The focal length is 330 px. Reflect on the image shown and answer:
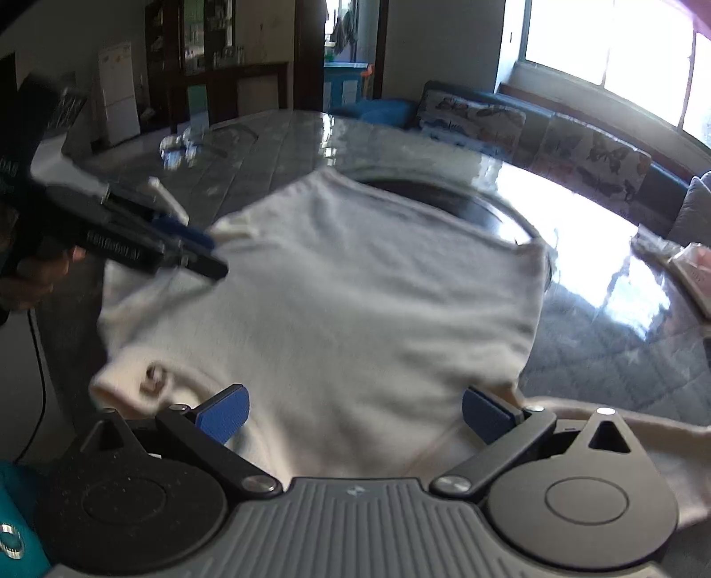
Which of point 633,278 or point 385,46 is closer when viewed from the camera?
point 633,278

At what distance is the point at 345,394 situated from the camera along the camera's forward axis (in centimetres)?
17.7

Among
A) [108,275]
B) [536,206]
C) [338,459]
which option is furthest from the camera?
[536,206]

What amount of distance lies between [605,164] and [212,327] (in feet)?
6.11

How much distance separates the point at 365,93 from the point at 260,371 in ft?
13.04

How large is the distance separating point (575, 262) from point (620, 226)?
244 millimetres

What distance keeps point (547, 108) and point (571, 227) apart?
186.8 centimetres

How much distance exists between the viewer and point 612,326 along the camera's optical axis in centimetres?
23.6

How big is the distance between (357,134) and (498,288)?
1.551ft

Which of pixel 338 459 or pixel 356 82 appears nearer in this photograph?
pixel 338 459

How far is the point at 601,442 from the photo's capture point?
70mm

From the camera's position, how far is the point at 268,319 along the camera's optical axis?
0.709 ft

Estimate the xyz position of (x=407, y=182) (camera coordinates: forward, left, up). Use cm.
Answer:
(41.6, -6.6, 16.7)

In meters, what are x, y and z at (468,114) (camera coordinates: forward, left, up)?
(1.522, -0.613, 1.066)

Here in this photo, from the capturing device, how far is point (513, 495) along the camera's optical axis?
4.9 centimetres

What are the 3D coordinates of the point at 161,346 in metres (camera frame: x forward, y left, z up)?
(0.185, 0.126, -0.025)

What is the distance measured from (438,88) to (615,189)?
117.9 cm

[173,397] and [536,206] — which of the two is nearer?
[173,397]

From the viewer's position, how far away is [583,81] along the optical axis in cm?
156.7

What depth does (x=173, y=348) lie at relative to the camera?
0.19 meters

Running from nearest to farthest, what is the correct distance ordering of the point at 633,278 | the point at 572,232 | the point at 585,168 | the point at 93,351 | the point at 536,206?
1. the point at 93,351
2. the point at 633,278
3. the point at 572,232
4. the point at 536,206
5. the point at 585,168

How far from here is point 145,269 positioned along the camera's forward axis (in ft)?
0.49

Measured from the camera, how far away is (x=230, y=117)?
2.81m
